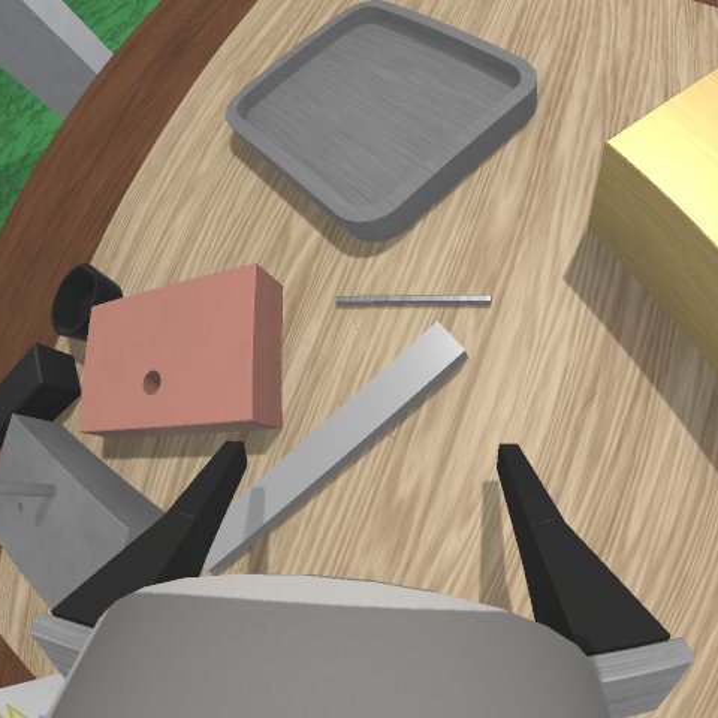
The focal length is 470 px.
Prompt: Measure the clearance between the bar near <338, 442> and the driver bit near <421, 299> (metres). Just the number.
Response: 0.010

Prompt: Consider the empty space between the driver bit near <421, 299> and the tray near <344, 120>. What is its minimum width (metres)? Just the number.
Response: 0.025

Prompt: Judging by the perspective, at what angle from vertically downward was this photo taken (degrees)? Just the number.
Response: 23

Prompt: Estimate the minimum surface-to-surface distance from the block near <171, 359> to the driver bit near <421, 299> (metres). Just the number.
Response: 0.026

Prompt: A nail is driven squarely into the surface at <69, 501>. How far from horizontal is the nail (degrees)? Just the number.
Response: 90

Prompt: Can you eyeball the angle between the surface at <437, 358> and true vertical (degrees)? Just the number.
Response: 90

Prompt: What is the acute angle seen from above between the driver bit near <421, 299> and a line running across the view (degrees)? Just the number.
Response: 6

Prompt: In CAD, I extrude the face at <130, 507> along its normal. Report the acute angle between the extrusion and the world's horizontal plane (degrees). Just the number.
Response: 0

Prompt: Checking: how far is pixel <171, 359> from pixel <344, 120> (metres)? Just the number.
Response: 0.140

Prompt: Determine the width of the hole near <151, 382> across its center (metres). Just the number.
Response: 0.011

